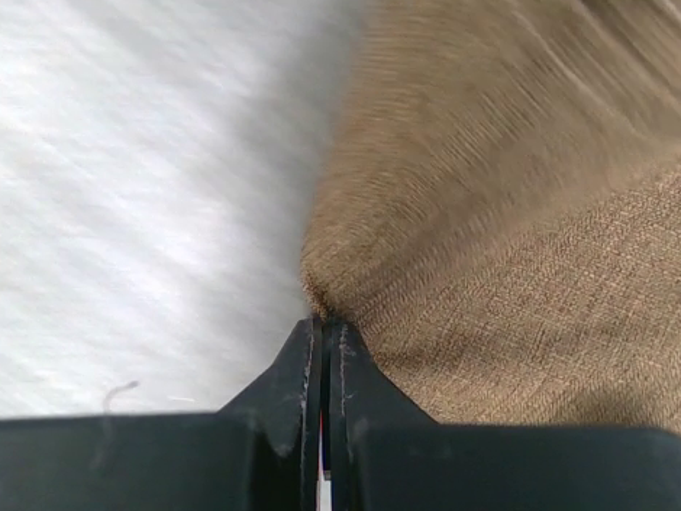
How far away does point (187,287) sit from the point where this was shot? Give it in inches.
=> 5.8 in
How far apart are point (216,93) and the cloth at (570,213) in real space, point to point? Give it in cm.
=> 9.1 cm
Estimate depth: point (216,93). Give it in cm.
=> 13.2 cm
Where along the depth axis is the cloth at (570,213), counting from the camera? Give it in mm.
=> 142 mm
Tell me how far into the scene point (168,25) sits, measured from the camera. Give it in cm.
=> 12.7 cm
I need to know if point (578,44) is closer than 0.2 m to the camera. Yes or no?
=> yes
